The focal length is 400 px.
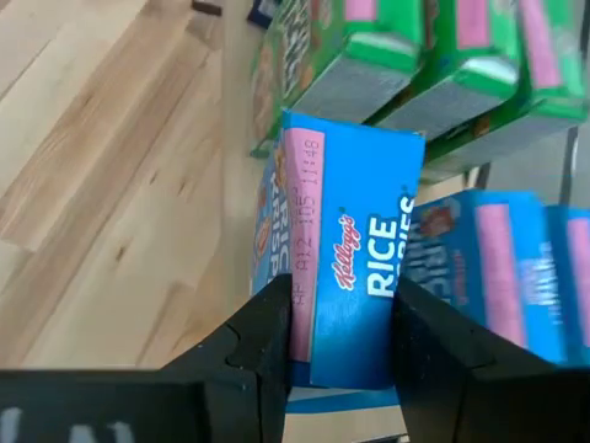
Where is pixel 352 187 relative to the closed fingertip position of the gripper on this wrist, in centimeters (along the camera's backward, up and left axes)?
(1.5, 2.7, -0.3)

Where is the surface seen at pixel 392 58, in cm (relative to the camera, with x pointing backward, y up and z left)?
(-16.2, 6.6, -3.9)

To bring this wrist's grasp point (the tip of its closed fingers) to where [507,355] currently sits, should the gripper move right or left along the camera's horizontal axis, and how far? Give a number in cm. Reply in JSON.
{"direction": "right", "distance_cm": 2.4}

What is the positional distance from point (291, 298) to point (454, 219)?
0.345 feet

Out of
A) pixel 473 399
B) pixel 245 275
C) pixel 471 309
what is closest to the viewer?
pixel 473 399

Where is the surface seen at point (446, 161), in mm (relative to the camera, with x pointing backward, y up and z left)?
(-251, 37, -95)

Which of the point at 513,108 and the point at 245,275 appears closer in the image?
the point at 513,108

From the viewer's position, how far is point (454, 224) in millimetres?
170

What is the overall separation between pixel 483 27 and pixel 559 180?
6.868 ft

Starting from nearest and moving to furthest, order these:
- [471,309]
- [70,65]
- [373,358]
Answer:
[373,358] < [471,309] < [70,65]

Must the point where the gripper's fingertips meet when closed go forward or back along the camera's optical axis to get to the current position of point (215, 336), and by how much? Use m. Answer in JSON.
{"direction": "back", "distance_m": 0.040}

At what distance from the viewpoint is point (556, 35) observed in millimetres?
193

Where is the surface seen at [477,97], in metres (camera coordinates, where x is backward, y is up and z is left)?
(-0.181, 0.056, -0.083)

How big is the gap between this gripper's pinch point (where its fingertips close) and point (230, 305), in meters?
0.14

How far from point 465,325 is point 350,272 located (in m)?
0.03

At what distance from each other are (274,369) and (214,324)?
12.13 inches

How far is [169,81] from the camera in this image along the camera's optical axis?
397 millimetres

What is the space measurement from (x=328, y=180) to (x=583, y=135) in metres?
2.47

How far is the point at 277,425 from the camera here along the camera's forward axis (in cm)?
8.8

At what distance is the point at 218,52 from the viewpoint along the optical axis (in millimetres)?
423

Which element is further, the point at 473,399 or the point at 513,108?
the point at 513,108

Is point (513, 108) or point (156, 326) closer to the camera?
point (513, 108)

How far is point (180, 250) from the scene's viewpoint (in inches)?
14.56

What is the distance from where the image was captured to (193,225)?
379 mm

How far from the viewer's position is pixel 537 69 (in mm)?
185

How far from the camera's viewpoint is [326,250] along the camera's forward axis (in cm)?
9.2

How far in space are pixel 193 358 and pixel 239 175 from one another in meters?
0.20
